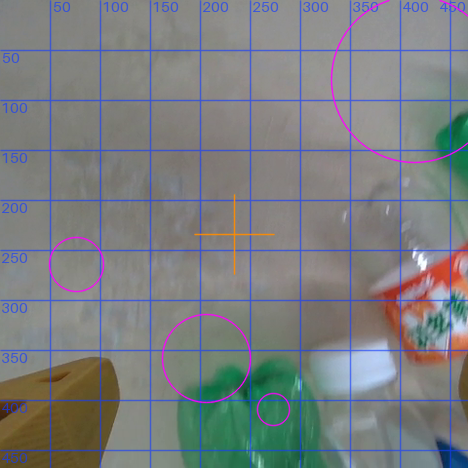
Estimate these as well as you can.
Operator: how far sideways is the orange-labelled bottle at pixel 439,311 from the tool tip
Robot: 71 millimetres to the right
